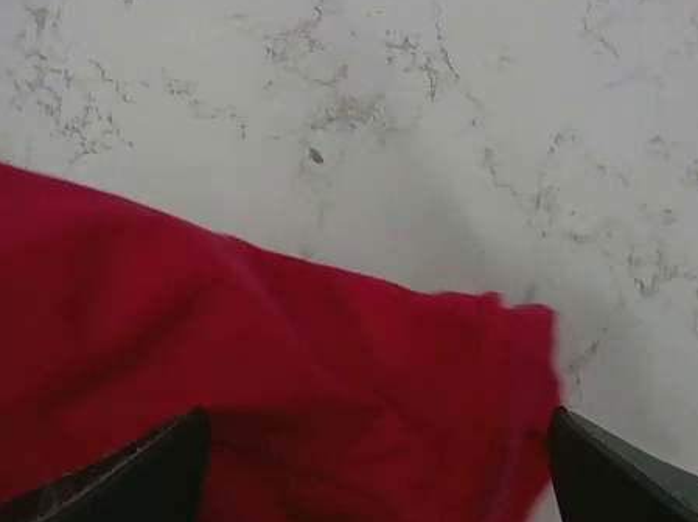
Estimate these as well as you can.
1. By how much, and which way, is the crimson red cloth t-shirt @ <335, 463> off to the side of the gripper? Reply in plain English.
0.6 inches left to line up with the crimson red cloth t-shirt @ <335, 463>.
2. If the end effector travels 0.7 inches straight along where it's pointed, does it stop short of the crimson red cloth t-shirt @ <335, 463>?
Yes.
